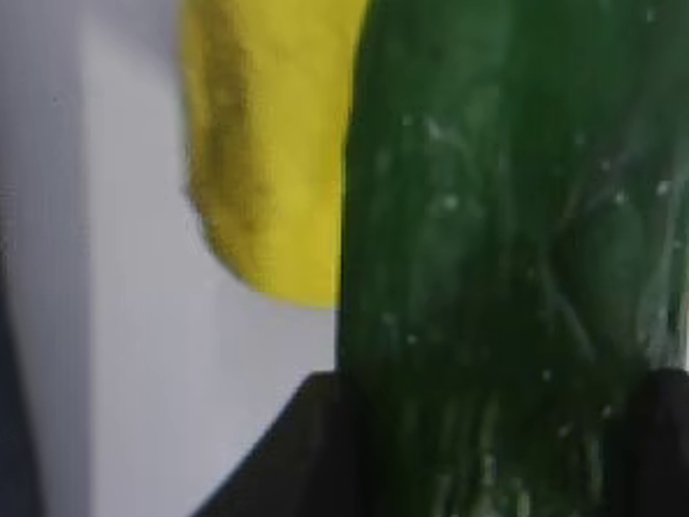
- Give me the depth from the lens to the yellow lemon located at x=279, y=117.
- 145 mm
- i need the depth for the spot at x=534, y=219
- 99 mm
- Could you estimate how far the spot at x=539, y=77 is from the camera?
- 95 mm
